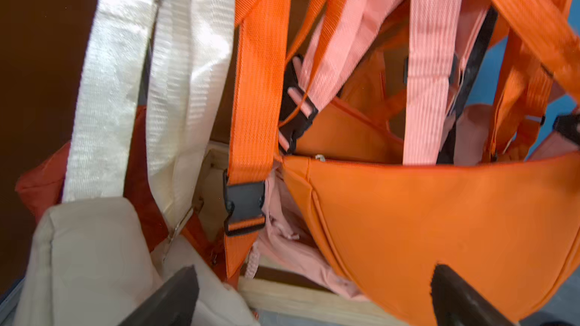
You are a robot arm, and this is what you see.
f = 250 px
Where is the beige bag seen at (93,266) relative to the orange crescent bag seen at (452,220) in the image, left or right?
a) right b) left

b

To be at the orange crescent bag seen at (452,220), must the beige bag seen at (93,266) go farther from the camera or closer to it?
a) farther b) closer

a

